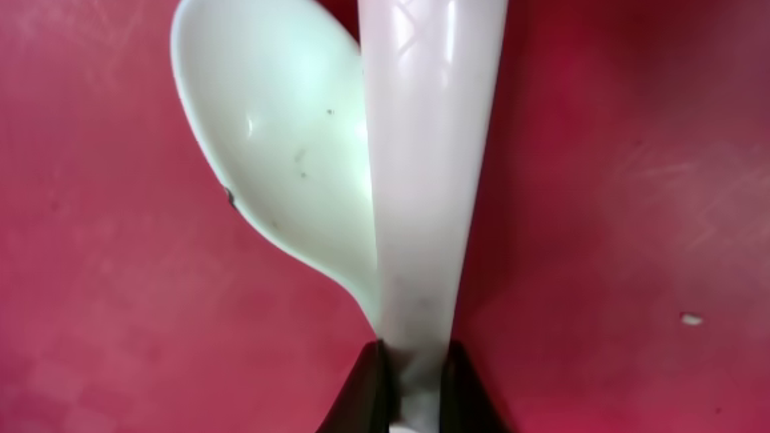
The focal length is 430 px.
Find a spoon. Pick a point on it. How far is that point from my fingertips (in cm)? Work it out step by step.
Where the fingertips would meet: pixel (414, 364), depth ≈ 9.5 cm
Spoon: pixel (263, 49), depth ≈ 6.9 cm
Forward = object depth - fingertip depth = 6.9 - 9.5 = -2.6 cm
Right of the fingertips ≈ -2.4 cm
Down from the fingertips ≈ -6.0 cm
Distance = √(forward² + right² + down²) = √((-2.6)² + (-2.4)² + (-6.0)²) = 7.0 cm
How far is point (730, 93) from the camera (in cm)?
8.6
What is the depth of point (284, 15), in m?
0.068
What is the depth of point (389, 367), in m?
0.090
